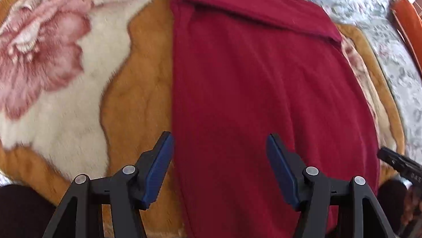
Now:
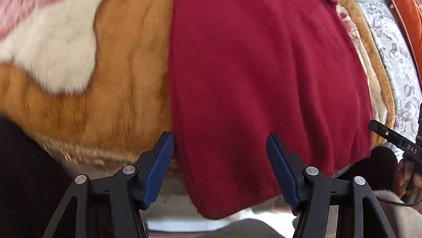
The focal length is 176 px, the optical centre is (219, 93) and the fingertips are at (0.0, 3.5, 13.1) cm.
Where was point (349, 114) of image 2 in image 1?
[353, 167]
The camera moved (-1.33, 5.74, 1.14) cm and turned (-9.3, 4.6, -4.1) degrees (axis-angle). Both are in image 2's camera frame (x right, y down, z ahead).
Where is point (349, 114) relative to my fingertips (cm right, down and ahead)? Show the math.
Same point in image 1: (353, 167)
Lens distortion: too large to triangulate
Estimated depth ≈ 18.8 cm
Right of the camera ≈ 17.4 cm
Down from the camera ≈ 2.9 cm
From the fingertips = (right, down, depth) − fingertips = (17.4, 2.9, 18.8) − (0.0, 3.5, 13.1) = (17.4, -0.6, 5.7) cm
Would closing now pinch that exact spot? no
